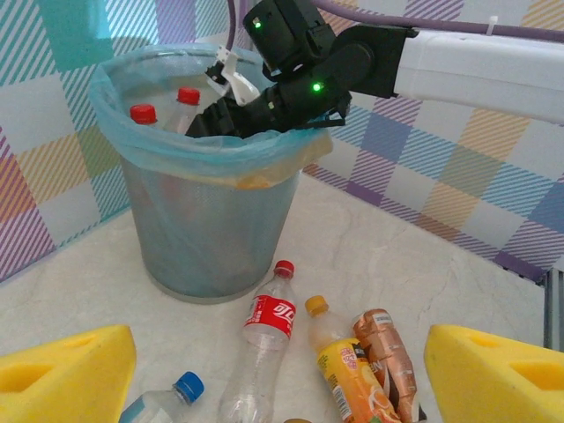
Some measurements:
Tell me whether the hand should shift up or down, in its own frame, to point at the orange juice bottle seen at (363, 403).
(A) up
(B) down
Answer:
B
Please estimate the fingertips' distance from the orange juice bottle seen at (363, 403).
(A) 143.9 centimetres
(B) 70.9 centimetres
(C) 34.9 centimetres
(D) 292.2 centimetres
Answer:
C
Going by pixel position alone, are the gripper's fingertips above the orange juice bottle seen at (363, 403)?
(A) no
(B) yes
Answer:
B
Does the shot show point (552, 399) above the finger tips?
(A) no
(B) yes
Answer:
A
